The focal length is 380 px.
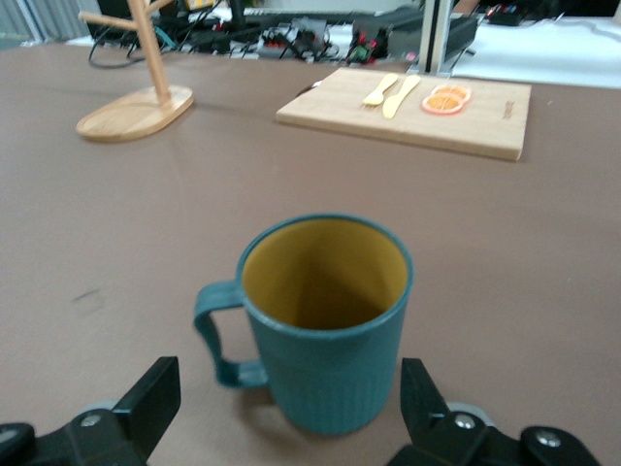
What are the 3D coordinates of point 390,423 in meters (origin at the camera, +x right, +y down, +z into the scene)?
(0.044, 0.107, 0.213)

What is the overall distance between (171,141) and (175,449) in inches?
16.83

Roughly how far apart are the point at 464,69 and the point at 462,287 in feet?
2.063

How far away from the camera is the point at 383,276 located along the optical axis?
200mm

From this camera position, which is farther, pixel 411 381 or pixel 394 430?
pixel 394 430

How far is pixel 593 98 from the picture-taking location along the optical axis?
0.580m

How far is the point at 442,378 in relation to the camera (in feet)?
0.766

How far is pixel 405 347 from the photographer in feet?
0.829

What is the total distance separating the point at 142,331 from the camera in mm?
272

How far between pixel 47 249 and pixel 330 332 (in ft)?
1.074

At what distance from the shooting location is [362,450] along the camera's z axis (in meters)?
0.203

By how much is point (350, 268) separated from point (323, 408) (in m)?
0.075

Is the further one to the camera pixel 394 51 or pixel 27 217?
pixel 394 51

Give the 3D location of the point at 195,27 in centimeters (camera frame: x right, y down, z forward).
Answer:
(-33.3, -59.1, 105.4)

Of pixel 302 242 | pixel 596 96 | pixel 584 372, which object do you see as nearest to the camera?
pixel 302 242

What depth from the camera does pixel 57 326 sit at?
0.279 meters

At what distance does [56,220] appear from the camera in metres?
0.387

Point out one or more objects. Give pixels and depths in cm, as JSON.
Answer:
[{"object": "cup", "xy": [324, 320], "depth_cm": 24.3}]
